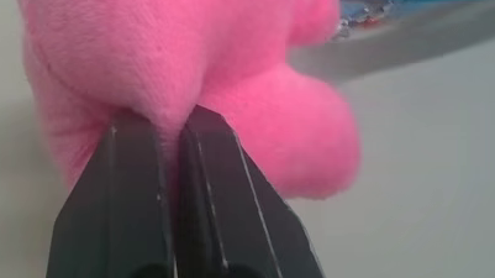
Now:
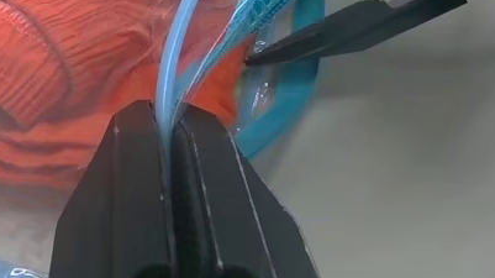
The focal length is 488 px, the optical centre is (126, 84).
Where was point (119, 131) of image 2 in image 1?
on the gripper
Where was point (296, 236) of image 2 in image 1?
on the gripper
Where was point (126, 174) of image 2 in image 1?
on the gripper
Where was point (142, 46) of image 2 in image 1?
out of view
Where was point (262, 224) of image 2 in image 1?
on the gripper
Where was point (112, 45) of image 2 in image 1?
out of view
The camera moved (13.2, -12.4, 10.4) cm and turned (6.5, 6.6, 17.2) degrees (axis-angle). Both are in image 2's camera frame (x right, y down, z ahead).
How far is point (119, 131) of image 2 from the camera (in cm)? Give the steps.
Match in image 1: it moves with the camera, so can't triangulate
Estimated depth ≈ 7.7 cm
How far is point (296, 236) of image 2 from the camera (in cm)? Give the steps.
Match in image 1: it moves with the camera, so can't triangulate
Estimated depth ≈ 6.2 cm
